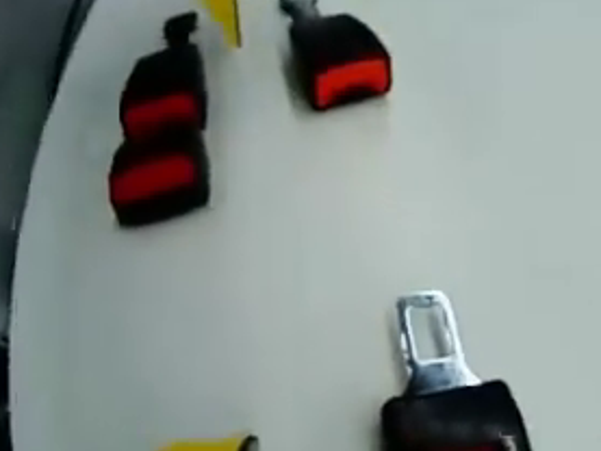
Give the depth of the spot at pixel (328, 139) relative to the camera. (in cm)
24.8 cm
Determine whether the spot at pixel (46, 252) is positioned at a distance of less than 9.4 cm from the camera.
No
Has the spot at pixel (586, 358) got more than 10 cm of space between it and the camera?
Yes
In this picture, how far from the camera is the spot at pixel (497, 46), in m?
0.285 m
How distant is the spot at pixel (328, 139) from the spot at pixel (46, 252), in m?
0.172 m
